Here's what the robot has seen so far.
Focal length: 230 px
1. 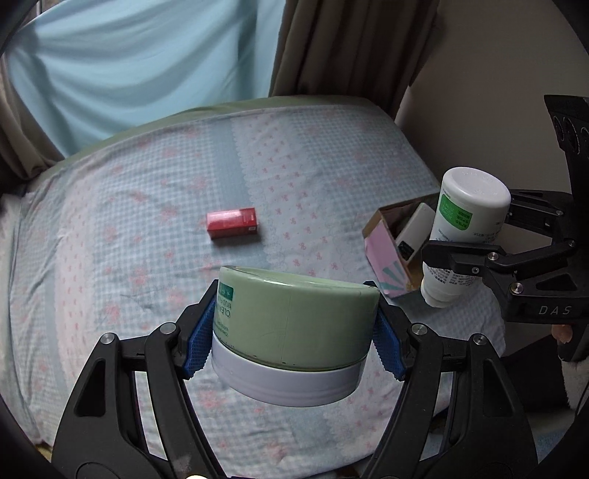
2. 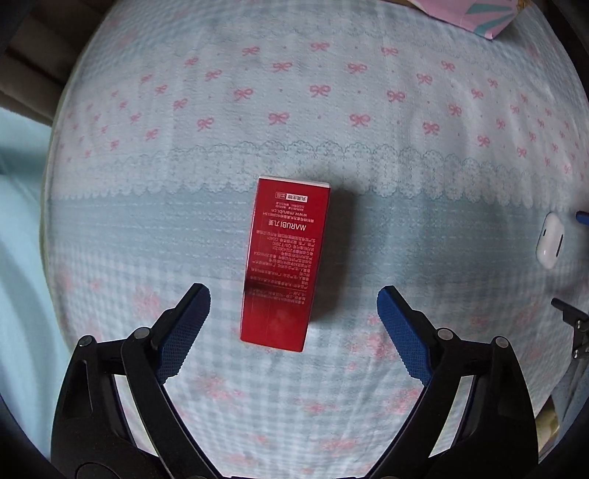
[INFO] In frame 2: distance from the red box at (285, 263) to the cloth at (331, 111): 11 cm
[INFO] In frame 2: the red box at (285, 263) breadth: 4 cm
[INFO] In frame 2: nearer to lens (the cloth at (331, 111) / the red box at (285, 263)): The red box
